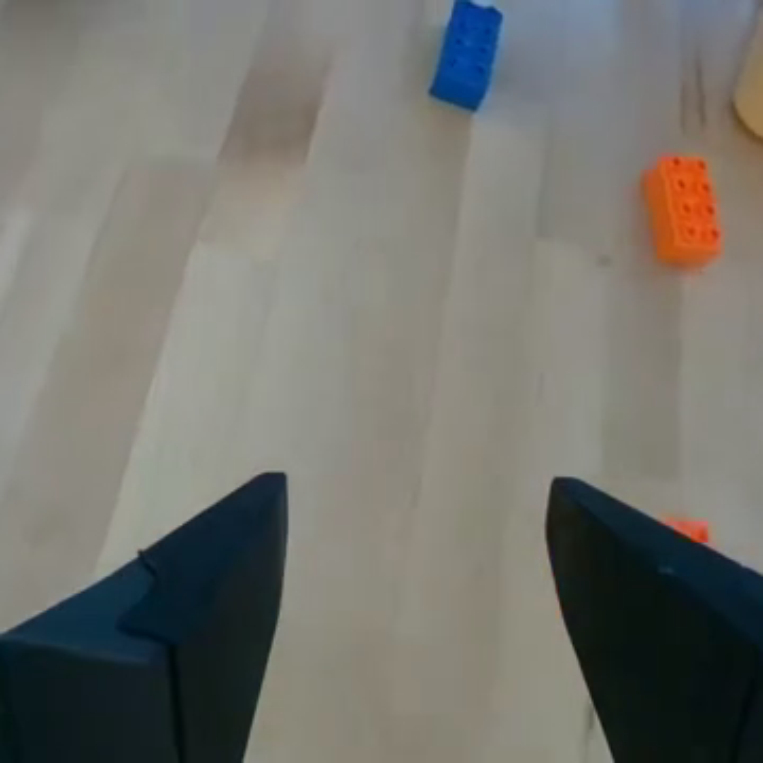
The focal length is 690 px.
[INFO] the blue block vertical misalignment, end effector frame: Up: 9.2 centimeters.
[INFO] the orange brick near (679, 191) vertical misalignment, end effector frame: Up: 2.7 centimeters.
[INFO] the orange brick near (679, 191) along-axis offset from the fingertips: 33.1 centimeters.
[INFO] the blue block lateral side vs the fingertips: Right.
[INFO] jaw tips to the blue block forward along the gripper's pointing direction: 35.8 centimeters.
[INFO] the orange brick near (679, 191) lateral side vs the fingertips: Right.
